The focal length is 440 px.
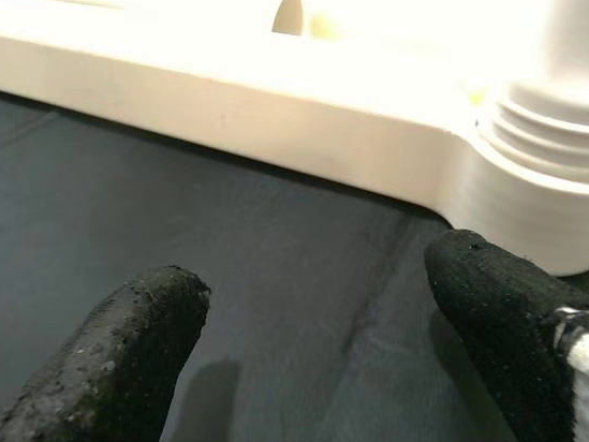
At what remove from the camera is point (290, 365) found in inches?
4.90

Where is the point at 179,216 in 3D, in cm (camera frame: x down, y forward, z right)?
(-0.2, 17.3, -4.4)

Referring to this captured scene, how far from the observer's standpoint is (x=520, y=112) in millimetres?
107

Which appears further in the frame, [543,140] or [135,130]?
[135,130]

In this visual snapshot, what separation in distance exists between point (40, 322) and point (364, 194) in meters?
0.121

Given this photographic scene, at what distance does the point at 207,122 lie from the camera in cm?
19.3

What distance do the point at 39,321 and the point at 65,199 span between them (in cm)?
6.3

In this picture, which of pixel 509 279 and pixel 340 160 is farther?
pixel 340 160

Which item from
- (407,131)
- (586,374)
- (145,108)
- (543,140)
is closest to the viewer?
(586,374)

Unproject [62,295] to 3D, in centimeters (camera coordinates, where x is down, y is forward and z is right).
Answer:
(2.5, 14.9, -7.8)

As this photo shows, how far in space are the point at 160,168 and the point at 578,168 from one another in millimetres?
154

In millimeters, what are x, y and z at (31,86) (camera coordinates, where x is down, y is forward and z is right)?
(-71, 239, -139)

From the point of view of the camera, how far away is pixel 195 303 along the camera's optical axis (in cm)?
10.1

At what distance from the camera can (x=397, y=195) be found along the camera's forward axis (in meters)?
0.168

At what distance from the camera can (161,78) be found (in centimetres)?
19.1

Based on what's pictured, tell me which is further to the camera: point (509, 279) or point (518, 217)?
point (518, 217)

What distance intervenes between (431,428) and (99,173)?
0.166 meters

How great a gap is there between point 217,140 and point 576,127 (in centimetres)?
13.8

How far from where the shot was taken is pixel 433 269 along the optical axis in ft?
0.351

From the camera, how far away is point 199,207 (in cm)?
17.6

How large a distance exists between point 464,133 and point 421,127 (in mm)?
17

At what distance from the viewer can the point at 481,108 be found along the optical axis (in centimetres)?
13.1

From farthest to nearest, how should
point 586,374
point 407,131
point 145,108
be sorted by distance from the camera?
point 145,108 > point 407,131 > point 586,374
